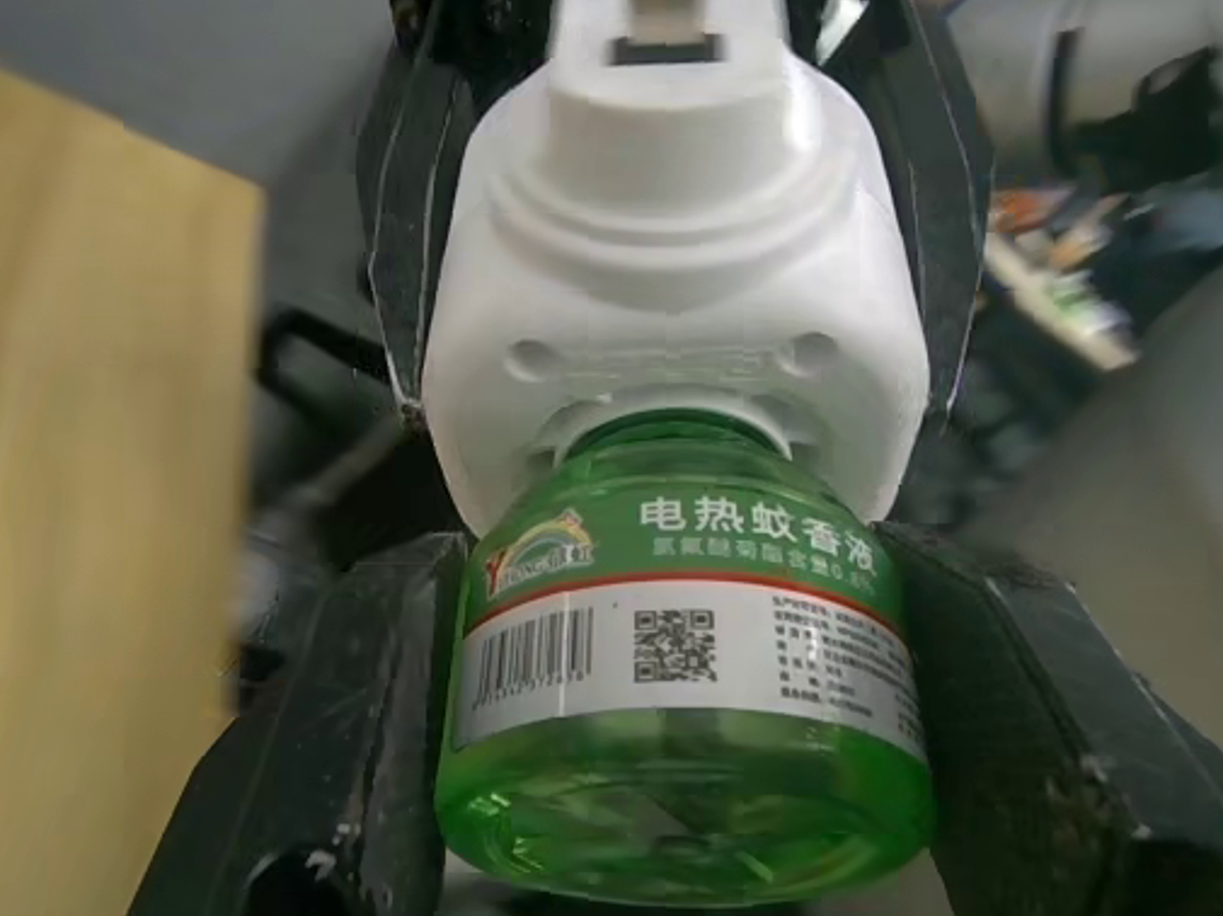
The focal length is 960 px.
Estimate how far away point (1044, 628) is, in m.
0.069
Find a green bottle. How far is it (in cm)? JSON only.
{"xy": [681, 728], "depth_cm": 6.6}
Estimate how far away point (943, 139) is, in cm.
12.2
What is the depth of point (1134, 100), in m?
0.272
